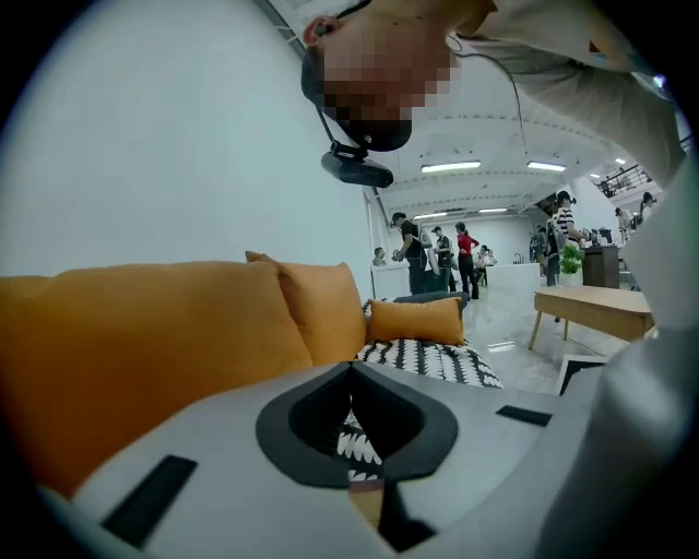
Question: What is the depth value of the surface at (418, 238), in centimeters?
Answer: About 224.0 centimeters.

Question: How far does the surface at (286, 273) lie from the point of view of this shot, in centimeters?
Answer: About 33.8 centimeters.

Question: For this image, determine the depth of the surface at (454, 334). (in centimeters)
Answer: About 50.9 centimeters.

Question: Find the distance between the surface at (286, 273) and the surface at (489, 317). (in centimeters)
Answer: About 251.3 centimeters.

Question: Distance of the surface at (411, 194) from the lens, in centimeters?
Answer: About 410.9 centimeters.

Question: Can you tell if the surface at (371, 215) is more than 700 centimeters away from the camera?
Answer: No.

